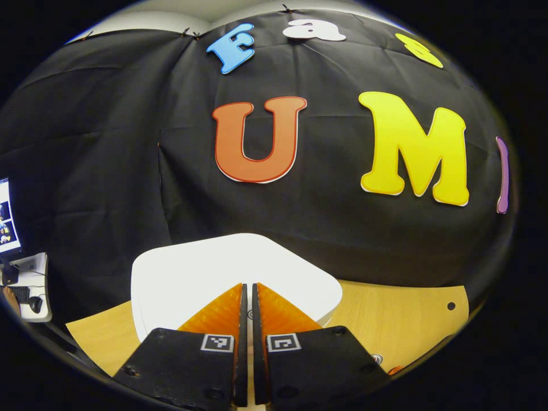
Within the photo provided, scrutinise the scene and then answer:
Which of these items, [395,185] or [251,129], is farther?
[251,129]

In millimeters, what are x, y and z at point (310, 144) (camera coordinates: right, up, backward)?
(99, 179, -445)

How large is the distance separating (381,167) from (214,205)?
20.14 inches

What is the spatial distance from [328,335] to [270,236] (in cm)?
48.8

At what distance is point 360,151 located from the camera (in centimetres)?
39.7

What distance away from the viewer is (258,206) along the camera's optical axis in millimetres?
536

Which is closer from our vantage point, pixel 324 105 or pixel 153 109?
pixel 324 105

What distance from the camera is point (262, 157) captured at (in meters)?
0.497

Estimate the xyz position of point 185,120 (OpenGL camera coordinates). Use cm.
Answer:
(-30.6, 35.5, -53.6)

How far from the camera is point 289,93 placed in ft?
1.386

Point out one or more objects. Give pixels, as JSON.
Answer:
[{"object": "white lid", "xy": [208, 268]}]

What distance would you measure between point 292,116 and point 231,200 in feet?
1.111

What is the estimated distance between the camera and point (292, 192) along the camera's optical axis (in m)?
0.497

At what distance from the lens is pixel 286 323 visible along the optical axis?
8.1 cm

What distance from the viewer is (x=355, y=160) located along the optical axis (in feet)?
1.343

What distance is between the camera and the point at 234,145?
0.515m

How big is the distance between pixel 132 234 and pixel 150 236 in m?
0.084
